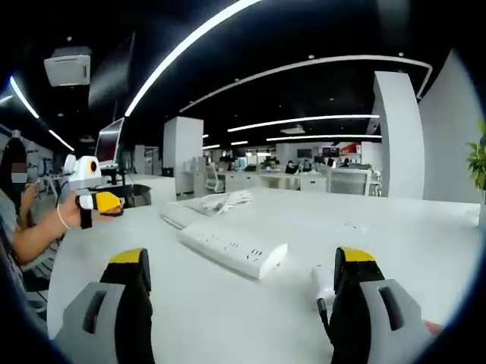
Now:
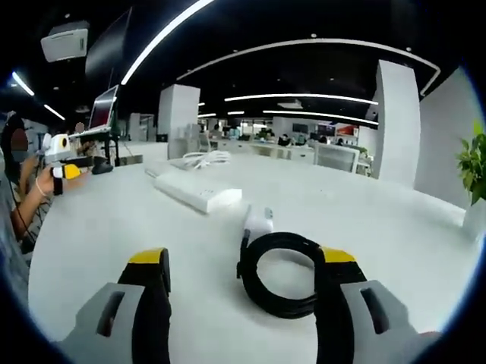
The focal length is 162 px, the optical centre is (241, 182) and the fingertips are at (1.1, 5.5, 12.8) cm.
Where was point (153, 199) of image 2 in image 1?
[186, 261]
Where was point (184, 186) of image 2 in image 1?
[223, 246]
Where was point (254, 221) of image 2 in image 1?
[326, 292]
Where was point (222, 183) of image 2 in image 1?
[259, 235]
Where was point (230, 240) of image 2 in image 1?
[296, 313]
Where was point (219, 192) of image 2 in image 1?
[269, 255]
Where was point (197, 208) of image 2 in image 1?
[245, 273]
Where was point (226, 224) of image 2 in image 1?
[283, 290]
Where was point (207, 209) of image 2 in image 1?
[260, 276]
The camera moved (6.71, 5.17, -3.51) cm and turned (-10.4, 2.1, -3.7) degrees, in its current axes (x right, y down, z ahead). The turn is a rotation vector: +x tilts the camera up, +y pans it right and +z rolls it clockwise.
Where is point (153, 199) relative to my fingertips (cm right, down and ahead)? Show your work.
In image 1: (186, 261)
Lens distortion: too large to triangulate
Depth by eye: about 30.6 cm
Right of the camera: about -18.6 cm
Down from the camera: about 3.7 cm
Offset = (right, down, depth) - fingertips = (-18.6, 3.7, 30.6) - (1.1, 5.5, 12.8) = (-19.7, -1.8, 17.8) cm
Is that point where the fingertips would close? no
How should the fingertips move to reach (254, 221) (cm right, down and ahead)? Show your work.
In image 1: (326, 292)
Lens distortion: too large to triangulate
Depth by eye: about 17.8 cm
Right of the camera: about 1.4 cm
Down from the camera: about 4.5 cm
Offset = (right, down, depth) - fingertips = (1.4, 4.5, 17.8) - (1.1, 5.5, 12.8) = (0.3, -1.0, 5.0) cm
Is that point where the fingertips would close? no
